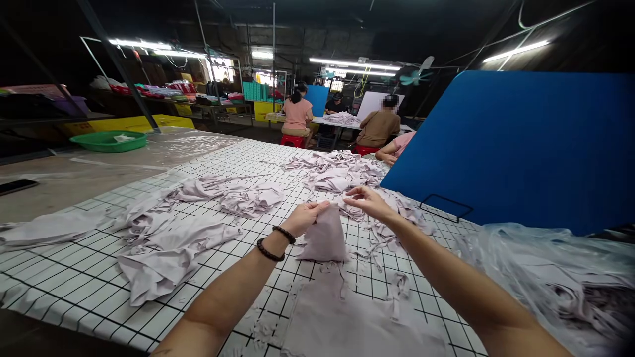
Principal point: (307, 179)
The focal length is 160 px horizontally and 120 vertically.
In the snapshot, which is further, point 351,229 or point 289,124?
point 289,124

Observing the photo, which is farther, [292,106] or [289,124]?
[289,124]

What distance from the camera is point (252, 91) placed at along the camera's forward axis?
14.156 feet

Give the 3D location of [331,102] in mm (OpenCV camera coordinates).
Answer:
(535, -2283, 3468)

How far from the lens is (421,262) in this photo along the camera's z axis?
11.33 inches

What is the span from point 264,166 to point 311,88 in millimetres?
1938

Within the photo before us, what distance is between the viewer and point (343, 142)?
353.5cm

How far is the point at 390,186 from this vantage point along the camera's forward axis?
773 mm

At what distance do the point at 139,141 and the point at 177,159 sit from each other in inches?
13.39

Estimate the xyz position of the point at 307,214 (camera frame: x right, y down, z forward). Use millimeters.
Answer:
(-1, 99, 328)

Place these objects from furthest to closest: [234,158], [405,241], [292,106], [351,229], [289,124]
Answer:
[289,124], [292,106], [234,158], [351,229], [405,241]

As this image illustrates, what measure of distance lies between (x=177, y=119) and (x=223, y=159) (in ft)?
4.46

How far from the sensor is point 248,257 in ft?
0.93

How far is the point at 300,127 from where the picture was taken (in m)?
2.23

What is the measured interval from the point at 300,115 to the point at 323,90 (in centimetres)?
68.3

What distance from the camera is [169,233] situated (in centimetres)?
44.9

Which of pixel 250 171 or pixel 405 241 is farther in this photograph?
pixel 250 171

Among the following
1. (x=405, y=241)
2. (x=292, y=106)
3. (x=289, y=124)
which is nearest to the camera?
(x=405, y=241)

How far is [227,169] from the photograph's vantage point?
83.8 centimetres

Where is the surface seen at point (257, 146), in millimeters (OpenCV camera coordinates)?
(-370, -331, 1159)

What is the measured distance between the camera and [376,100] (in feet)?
6.67

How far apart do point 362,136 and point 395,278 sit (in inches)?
84.72

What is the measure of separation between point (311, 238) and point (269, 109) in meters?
4.93
